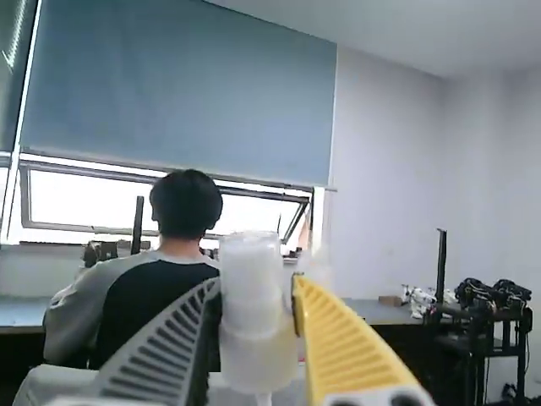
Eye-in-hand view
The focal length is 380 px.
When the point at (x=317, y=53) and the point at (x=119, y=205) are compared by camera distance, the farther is the point at (x=317, y=53).
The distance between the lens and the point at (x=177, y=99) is 7.0 feet.
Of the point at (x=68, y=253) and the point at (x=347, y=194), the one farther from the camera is the point at (x=347, y=194).
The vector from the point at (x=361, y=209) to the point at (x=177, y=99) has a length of 4.6 feet.
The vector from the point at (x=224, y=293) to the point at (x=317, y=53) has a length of 8.5 feet.
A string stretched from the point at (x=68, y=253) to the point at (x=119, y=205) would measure 1.2 feet.
